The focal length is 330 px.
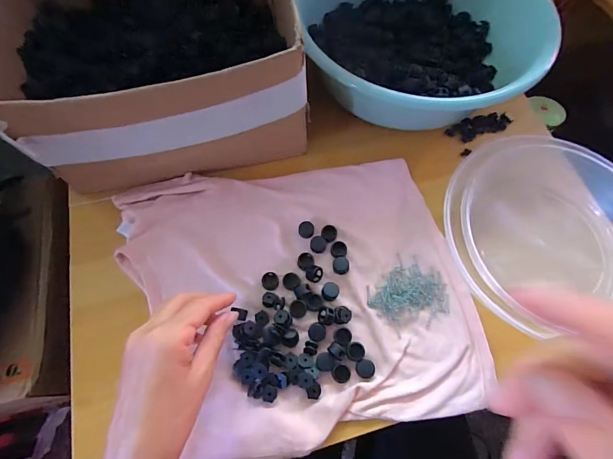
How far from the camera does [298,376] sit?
11.55 inches

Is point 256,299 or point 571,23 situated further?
point 571,23

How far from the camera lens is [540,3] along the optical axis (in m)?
0.381

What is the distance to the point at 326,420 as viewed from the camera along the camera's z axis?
0.947 ft

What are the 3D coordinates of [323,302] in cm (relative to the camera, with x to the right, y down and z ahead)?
(1.7, 7.4, 33.2)

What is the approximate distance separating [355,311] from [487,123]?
0.301m

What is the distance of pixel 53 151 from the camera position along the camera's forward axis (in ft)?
0.943

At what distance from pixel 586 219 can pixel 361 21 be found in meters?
0.371

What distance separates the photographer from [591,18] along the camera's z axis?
64.9cm

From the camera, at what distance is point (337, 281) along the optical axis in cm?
33.9

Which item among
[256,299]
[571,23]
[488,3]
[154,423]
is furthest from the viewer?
[571,23]

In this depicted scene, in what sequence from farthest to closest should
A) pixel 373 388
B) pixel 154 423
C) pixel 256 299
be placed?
pixel 256 299 > pixel 373 388 > pixel 154 423

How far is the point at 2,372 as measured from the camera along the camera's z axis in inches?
13.95

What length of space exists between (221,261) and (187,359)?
0.419 feet

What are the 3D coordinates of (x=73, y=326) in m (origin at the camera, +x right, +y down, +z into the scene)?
(-0.232, 0.097, 0.326)

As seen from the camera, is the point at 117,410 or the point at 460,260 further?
the point at 460,260

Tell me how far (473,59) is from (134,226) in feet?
1.509

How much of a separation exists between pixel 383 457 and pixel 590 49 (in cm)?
86.6

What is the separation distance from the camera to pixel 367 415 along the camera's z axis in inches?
11.52

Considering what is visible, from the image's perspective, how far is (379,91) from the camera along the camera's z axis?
34.2cm

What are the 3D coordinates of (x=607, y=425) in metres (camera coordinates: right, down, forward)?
(0.089, 0.058, 0.097)

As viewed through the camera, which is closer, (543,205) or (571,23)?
(543,205)

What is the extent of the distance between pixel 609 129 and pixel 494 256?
605mm
